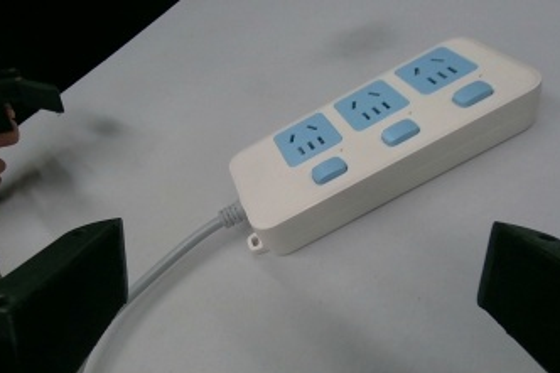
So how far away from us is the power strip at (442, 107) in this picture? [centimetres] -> 19.2 cm
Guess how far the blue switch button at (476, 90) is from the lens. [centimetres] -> 18.7 cm
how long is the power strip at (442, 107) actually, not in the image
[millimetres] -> 164 mm
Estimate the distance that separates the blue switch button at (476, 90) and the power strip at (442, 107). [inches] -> 0.7 in
